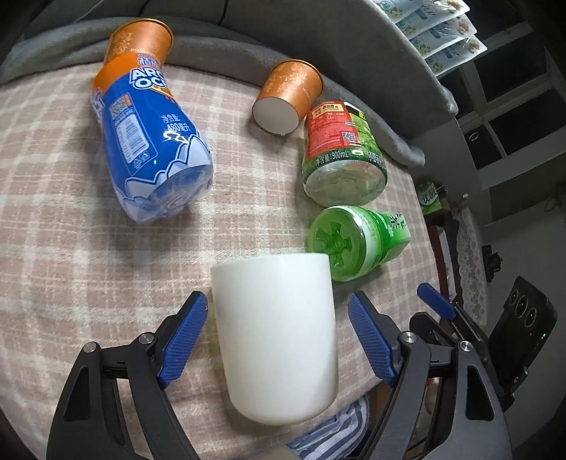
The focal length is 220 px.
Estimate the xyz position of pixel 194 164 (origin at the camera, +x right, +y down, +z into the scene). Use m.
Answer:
(-0.044, -0.037, 0.104)

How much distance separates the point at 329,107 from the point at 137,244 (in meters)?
0.22

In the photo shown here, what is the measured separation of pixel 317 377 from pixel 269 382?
0.02 metres

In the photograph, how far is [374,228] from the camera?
0.545 feet

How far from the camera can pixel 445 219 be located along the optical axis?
2.734 ft

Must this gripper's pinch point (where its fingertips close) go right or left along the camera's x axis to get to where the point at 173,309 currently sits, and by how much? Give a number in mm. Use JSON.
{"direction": "left", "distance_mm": 71}

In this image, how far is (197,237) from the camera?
0.506 feet

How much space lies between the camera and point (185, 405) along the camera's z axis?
10.7 centimetres

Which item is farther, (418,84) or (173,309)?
(418,84)

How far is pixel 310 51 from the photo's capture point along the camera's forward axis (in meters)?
0.23

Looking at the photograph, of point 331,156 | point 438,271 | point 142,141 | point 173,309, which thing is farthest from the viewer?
point 438,271

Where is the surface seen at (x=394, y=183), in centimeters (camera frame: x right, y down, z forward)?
(22.4, -10.1, 37.3)

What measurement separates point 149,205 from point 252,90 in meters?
0.22

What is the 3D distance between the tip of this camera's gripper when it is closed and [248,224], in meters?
0.07

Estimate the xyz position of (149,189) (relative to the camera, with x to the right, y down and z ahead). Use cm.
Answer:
(-6.3, -2.3, 9.2)

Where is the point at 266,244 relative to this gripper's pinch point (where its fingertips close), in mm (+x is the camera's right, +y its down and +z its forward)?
(-11, -27, 55)

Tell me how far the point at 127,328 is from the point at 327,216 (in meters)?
0.18

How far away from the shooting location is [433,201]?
0.62m

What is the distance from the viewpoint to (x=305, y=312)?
0.317ft

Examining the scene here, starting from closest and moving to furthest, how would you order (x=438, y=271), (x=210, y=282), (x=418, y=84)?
(x=210, y=282)
(x=418, y=84)
(x=438, y=271)

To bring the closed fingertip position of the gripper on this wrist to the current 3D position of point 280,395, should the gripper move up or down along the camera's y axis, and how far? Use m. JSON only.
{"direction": "down", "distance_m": 0.042}

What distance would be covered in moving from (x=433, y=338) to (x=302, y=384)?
0.11 m

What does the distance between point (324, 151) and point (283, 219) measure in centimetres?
7.3

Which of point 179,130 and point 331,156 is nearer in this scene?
point 179,130

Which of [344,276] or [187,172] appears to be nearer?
[187,172]

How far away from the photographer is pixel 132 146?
87mm

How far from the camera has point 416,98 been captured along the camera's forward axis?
300 mm
